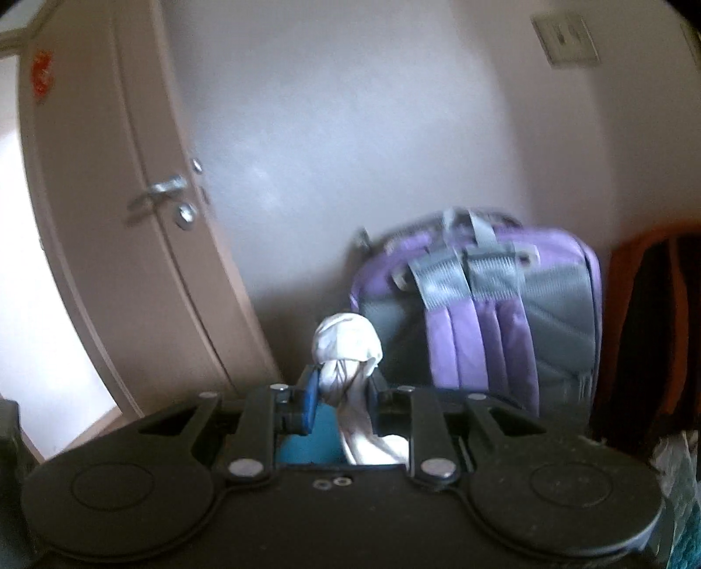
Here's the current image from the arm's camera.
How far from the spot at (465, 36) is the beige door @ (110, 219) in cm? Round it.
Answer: 83
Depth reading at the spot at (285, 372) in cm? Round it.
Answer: 81
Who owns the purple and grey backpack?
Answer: Can't tell from the photo.
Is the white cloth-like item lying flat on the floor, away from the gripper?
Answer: No, it is held between the gripper's jaws.
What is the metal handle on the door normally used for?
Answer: It is used to open and close the door.
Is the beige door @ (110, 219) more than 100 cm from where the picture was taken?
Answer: No.
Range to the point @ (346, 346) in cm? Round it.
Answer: 13
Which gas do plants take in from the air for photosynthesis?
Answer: Carbon dioxide.
